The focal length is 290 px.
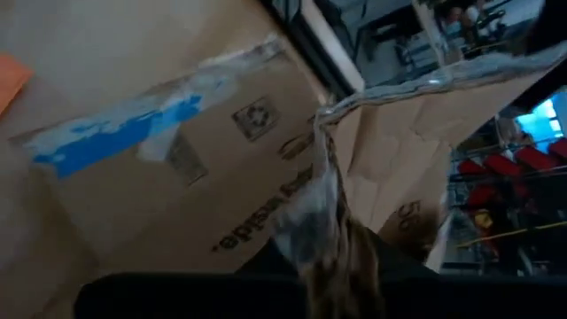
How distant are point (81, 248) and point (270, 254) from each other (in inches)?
10.32

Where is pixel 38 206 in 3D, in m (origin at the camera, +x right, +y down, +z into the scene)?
(-0.206, 0.037, 0.235)

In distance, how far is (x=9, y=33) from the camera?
238 mm

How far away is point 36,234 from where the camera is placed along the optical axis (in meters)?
0.231

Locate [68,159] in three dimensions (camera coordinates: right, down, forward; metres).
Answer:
(-0.193, -0.002, 0.252)

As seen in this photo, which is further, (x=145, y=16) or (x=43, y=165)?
(x=145, y=16)

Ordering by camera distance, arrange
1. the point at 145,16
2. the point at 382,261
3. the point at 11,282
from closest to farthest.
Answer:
1. the point at 382,261
2. the point at 11,282
3. the point at 145,16

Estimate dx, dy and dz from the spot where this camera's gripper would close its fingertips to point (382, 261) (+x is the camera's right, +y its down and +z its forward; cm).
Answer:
(1.0, 0.3, -4.7)

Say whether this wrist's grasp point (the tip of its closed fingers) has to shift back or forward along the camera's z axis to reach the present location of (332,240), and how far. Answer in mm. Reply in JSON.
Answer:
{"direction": "back", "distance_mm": 33}

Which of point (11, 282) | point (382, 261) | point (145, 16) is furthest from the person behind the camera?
point (145, 16)

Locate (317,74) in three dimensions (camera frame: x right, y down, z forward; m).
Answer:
(0.062, -0.174, 0.582)

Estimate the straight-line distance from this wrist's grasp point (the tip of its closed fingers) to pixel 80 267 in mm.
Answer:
246

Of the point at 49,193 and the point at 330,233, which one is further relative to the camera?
the point at 49,193

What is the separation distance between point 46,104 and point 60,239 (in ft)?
0.386

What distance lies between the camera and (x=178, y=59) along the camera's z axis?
0.354 meters

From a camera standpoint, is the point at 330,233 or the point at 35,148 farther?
the point at 35,148

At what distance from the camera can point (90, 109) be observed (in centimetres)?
27.2

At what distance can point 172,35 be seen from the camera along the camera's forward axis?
1.157 feet

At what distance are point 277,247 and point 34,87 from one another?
28.9 centimetres

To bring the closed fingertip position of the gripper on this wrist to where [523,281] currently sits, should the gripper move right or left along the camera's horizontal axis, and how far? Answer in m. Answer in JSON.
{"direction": "right", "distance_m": 0.019}

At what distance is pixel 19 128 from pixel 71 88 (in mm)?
54

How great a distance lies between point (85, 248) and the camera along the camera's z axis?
0.251m

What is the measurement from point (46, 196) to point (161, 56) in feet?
0.623

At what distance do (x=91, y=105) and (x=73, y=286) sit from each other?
16.3cm

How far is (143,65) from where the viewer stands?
0.319 meters

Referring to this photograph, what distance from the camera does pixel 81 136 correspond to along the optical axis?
259mm

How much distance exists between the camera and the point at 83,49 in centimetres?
27.6
